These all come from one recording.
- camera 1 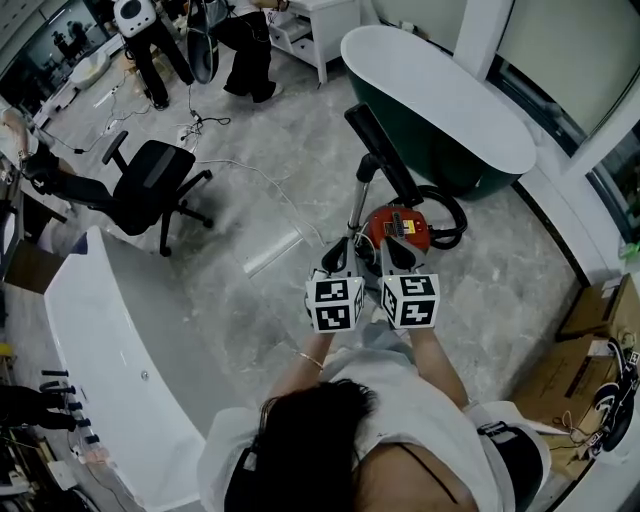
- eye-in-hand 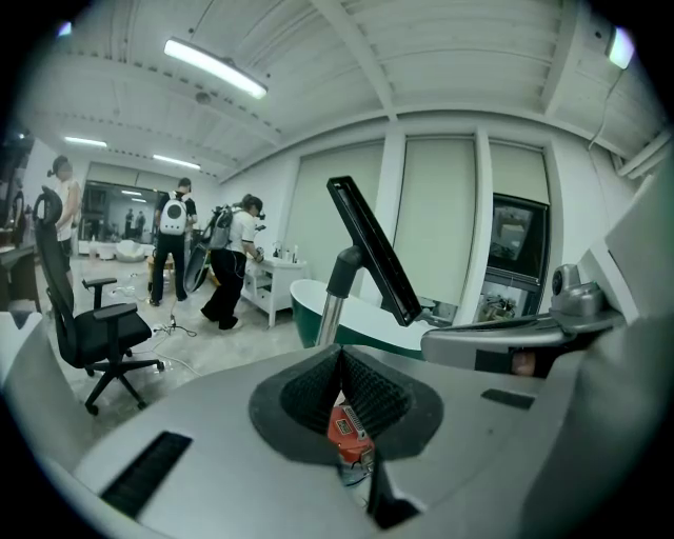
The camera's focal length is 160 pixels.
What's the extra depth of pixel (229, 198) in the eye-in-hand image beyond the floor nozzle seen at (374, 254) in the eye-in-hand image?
3.35 metres
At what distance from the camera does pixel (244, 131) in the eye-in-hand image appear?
2.05 metres
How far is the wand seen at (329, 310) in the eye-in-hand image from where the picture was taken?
0.25 metres
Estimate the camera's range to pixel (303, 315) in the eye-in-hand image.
1.12 metres
